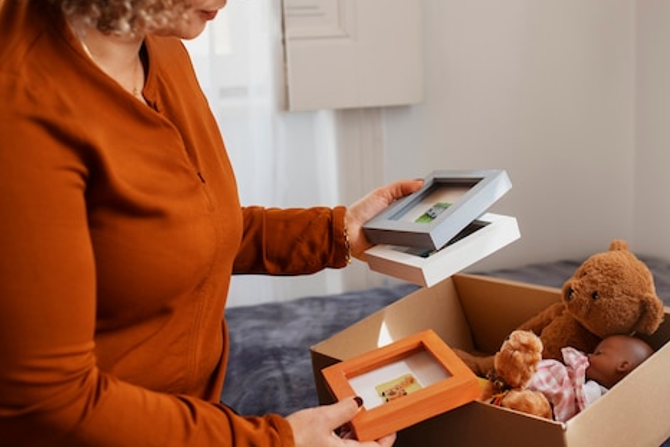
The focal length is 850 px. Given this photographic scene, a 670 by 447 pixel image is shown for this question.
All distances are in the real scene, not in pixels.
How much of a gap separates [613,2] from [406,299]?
928mm

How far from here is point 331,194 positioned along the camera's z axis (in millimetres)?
1767

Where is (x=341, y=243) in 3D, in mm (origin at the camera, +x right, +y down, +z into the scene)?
(9, 27, 1142)

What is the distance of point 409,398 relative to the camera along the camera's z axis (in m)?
0.94

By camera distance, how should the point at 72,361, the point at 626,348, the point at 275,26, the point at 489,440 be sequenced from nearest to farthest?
1. the point at 72,361
2. the point at 489,440
3. the point at 626,348
4. the point at 275,26

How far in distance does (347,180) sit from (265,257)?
0.66 metres

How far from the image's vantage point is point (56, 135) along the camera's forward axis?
727 mm

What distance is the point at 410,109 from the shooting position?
70.4 inches

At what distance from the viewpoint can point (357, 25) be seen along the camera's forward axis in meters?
1.66

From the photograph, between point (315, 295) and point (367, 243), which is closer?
point (367, 243)

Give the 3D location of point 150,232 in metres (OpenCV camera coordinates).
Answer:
(-0.18, 0.01, 0.81)

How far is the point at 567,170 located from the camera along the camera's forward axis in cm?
189

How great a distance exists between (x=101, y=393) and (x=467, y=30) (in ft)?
4.12

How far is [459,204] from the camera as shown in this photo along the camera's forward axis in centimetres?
102

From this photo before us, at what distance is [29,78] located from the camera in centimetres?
72

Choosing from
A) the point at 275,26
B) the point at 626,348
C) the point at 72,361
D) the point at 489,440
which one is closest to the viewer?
the point at 72,361

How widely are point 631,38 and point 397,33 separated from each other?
1.79 feet

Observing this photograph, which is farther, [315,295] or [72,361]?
[315,295]

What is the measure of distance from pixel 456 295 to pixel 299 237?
14.4 inches

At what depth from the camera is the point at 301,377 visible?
4.38 ft

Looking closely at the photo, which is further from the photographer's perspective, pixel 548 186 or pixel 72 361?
pixel 548 186

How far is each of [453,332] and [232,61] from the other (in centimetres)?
68

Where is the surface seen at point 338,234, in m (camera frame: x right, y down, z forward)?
(0.01, 0.02, 1.14)
